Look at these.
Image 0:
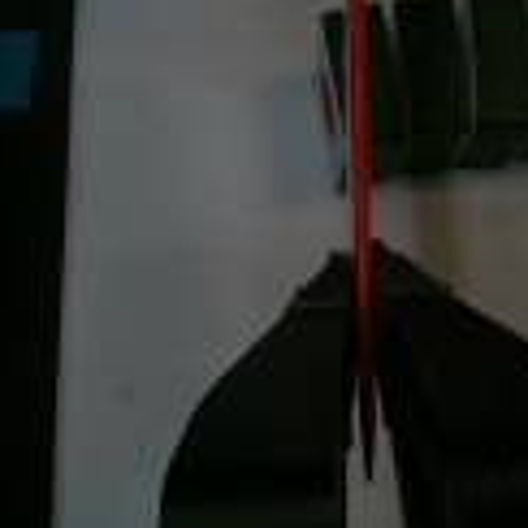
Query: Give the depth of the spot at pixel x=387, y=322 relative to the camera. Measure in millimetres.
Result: 108
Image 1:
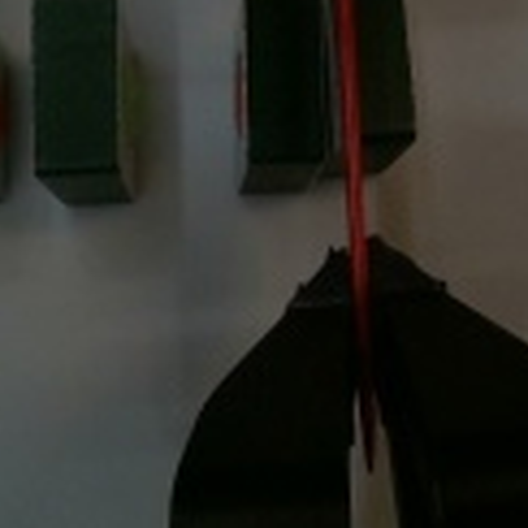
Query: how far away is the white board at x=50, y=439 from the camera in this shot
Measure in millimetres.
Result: 181
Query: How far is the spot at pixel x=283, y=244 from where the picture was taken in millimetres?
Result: 187
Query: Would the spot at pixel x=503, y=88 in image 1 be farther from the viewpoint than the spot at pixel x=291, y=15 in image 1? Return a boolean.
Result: True
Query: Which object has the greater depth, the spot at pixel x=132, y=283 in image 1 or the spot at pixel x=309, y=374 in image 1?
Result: spot at pixel x=132, y=283 in image 1
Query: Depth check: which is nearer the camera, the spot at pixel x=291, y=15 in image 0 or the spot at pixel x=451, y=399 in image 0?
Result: spot at pixel x=451, y=399 in image 0
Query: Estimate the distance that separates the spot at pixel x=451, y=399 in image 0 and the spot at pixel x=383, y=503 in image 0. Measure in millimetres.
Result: 134
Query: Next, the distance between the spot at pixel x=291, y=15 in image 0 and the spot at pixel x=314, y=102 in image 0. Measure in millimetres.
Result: 27
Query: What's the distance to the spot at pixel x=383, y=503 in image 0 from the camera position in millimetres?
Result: 210
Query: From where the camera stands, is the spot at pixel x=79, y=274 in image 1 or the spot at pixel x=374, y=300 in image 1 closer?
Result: spot at pixel x=374, y=300 in image 1
